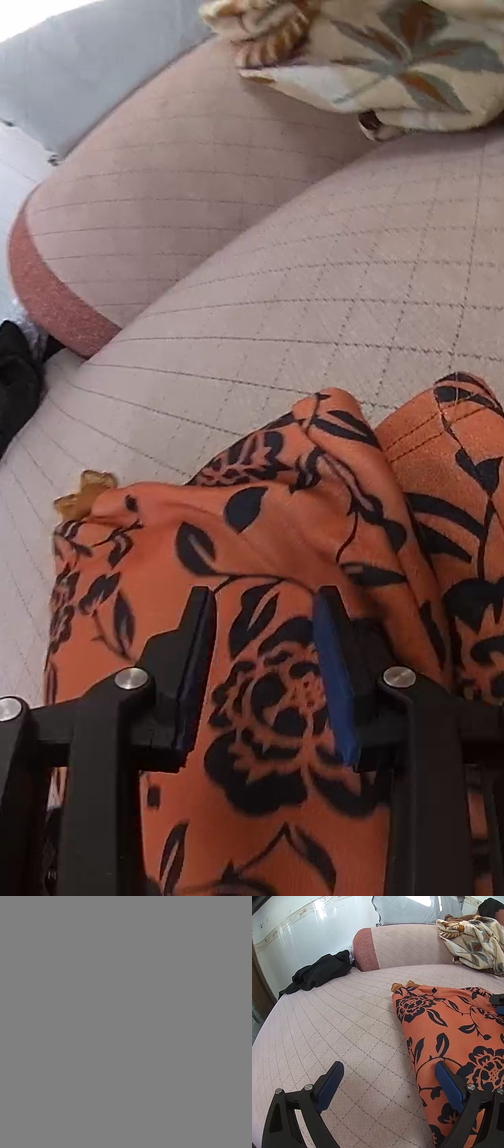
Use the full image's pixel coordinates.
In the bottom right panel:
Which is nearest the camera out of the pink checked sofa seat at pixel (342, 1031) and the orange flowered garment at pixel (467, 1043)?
orange flowered garment

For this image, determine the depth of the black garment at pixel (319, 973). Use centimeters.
38.8

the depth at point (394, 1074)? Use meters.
0.145

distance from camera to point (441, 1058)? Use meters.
0.100

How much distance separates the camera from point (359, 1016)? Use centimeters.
24.6

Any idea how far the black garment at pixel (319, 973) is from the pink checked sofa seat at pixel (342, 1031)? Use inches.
12.2

